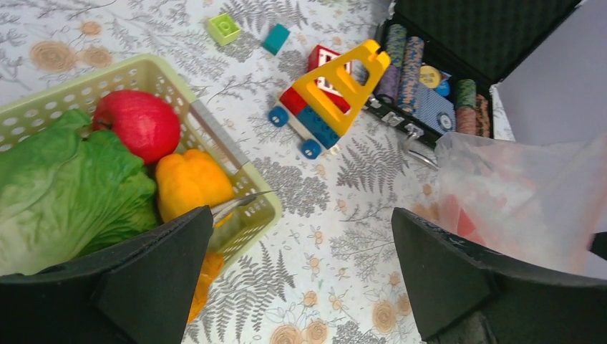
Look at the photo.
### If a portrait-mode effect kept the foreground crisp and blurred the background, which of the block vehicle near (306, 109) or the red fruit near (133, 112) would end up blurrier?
The block vehicle.

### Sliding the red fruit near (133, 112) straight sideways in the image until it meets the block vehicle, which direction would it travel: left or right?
Right.

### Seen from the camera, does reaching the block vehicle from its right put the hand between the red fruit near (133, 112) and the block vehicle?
No.

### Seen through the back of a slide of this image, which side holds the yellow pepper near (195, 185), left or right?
Right.

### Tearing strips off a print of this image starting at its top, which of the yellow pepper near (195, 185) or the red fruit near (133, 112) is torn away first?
The red fruit.

